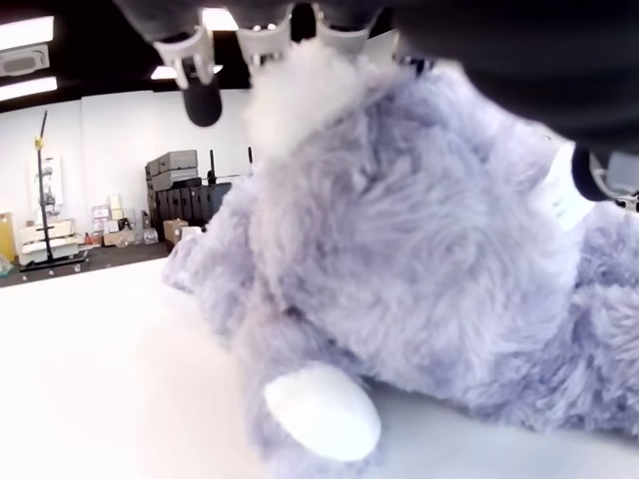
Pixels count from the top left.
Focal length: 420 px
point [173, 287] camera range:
38.4 centimeters
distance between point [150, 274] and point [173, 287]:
7.6 centimeters
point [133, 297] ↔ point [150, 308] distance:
4.4 centimeters
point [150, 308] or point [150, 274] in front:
point [150, 308]
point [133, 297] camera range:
35.9 centimeters
